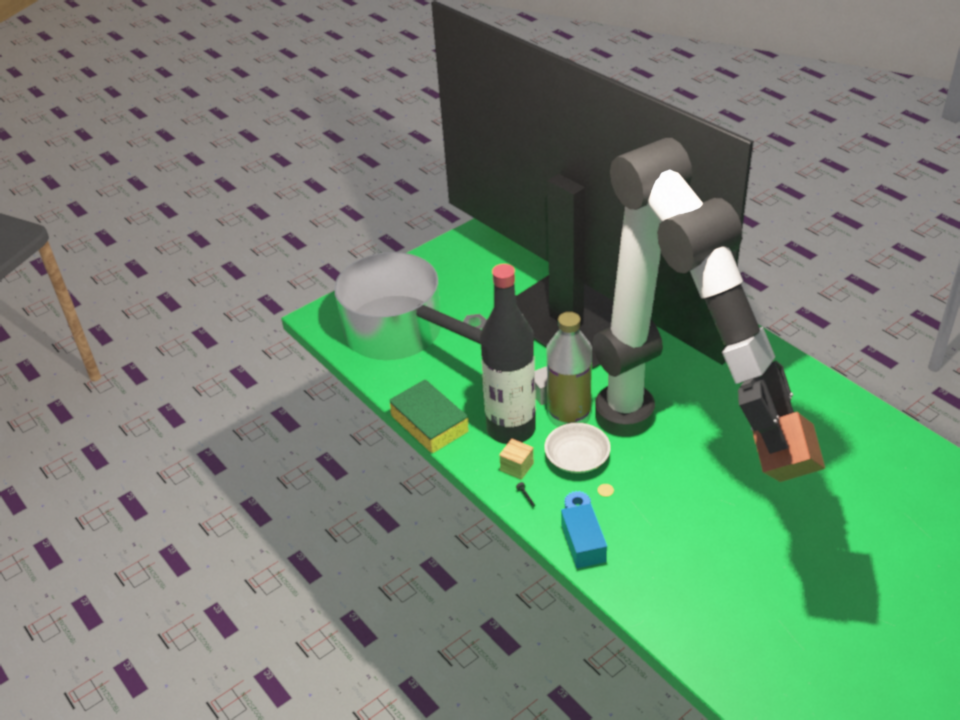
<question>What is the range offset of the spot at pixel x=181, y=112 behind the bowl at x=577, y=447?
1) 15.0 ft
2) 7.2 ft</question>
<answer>2)</answer>
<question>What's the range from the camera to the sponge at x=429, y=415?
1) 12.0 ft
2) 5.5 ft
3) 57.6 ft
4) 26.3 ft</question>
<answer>2)</answer>
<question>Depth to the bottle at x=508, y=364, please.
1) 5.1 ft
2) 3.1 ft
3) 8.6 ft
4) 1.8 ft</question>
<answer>1)</answer>
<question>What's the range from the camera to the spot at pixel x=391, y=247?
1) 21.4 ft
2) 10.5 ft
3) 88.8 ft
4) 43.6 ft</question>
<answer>2)</answer>
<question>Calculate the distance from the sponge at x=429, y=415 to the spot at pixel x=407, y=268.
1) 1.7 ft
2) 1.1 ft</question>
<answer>2)</answer>
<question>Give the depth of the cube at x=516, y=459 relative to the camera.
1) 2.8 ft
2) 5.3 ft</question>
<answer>2)</answer>
